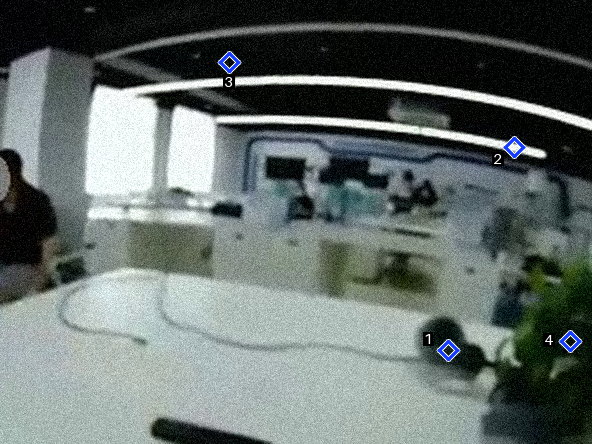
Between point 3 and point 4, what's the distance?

around 4.56m

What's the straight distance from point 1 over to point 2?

around 4.54m

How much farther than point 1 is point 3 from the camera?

around 3.82m

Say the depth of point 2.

around 4.47m

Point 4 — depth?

around 0.46m

